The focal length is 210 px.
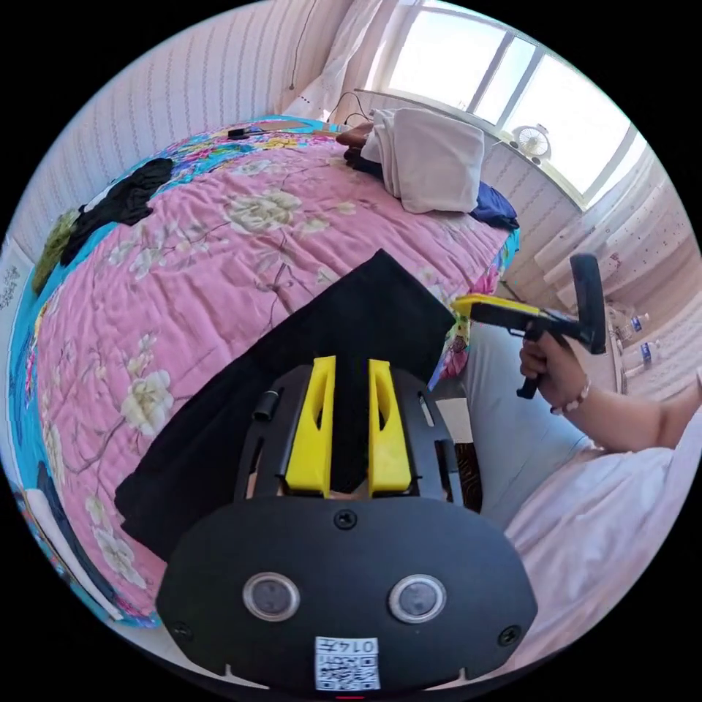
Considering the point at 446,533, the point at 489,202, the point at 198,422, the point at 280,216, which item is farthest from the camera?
the point at 489,202

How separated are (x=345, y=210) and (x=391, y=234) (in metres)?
0.145

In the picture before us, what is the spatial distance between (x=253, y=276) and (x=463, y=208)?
0.721m

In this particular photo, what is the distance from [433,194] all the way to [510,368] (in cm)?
57.1

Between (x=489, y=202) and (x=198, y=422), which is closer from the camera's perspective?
(x=198, y=422)

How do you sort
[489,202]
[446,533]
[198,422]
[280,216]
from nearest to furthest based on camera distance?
[446,533] < [198,422] < [280,216] < [489,202]

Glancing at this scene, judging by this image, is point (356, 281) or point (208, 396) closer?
point (208, 396)

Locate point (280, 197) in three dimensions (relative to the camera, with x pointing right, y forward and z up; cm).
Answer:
(-21.8, 47.5, 47.0)

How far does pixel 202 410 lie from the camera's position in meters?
0.249

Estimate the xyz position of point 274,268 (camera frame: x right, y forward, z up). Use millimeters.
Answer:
(-163, 379, 180)

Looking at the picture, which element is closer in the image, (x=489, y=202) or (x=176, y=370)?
(x=176, y=370)

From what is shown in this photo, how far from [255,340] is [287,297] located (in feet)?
0.323

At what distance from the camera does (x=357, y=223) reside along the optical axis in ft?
1.523

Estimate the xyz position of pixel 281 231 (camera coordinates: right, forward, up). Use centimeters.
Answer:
(-17.5, 42.0, 30.0)

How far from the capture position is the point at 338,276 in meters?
0.398

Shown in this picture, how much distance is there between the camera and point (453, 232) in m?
0.556

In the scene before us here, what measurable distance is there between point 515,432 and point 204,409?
0.565 m

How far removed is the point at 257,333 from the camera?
324 mm

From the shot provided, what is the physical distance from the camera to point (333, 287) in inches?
14.50

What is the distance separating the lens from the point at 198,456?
223mm

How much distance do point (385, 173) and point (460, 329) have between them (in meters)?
0.571

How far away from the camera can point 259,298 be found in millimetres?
348

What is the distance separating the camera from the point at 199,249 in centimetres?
37.1
